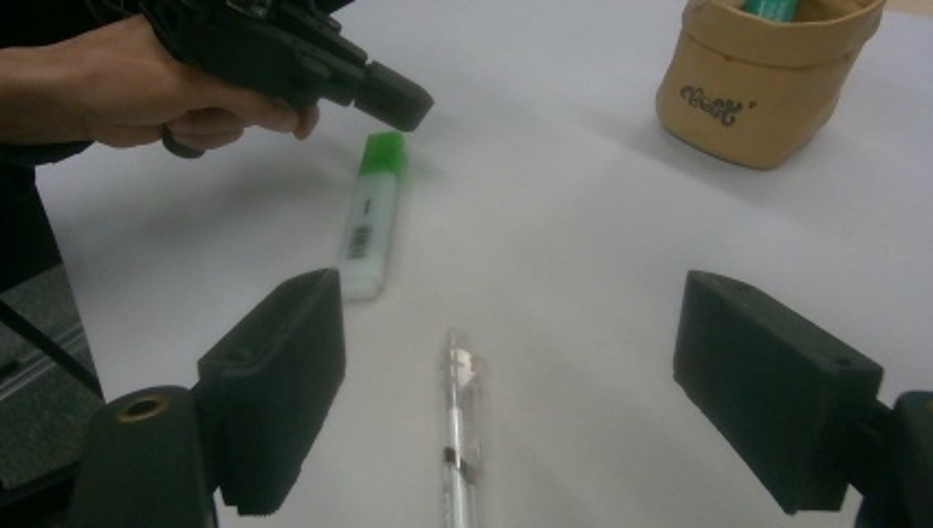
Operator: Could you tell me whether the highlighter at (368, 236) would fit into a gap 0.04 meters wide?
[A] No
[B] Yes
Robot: [B] Yes
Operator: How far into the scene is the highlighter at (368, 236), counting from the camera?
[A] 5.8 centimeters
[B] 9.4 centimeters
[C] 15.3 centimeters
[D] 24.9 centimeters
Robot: [D] 24.9 centimeters
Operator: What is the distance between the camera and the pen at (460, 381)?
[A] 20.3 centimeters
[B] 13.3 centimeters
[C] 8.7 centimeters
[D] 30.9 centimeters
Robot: [A] 20.3 centimeters
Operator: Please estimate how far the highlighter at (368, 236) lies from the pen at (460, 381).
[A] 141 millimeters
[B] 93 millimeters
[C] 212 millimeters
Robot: [B] 93 millimeters
